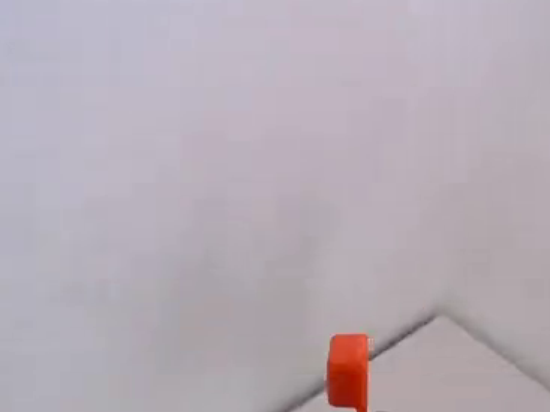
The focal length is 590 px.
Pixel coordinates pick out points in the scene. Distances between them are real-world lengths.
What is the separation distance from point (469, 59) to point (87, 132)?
1.511ft

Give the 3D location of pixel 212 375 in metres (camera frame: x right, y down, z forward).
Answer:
(-0.061, 0.167, 0.583)

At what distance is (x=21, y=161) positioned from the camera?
12.99 inches

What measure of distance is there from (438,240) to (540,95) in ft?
0.929

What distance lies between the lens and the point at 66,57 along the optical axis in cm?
32.1

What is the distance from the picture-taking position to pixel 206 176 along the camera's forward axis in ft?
1.448

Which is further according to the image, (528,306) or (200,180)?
(528,306)

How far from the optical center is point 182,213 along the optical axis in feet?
1.454

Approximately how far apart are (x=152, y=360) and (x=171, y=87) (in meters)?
0.240

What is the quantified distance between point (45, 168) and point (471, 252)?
2.694 feet

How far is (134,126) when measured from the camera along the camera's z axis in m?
0.373

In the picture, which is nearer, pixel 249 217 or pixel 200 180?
pixel 200 180

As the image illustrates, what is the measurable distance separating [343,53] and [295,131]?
76mm

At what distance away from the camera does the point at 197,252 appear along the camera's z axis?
47.6cm

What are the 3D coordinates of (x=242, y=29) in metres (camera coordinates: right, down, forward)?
(-0.021, -0.117, 0.402)

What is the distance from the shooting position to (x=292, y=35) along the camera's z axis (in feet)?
1.441

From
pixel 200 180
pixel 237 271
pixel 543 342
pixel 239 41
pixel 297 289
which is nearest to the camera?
pixel 239 41

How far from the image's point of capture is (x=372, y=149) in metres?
0.596

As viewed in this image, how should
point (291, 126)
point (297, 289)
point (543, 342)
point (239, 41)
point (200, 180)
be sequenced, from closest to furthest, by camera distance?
point (239, 41)
point (200, 180)
point (291, 126)
point (297, 289)
point (543, 342)

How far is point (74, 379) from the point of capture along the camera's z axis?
1.459 ft

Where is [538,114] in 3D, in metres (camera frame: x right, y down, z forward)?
(0.420, -0.147, 0.893)

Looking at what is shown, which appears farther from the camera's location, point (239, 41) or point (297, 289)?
point (297, 289)

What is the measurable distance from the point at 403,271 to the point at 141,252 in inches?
19.17
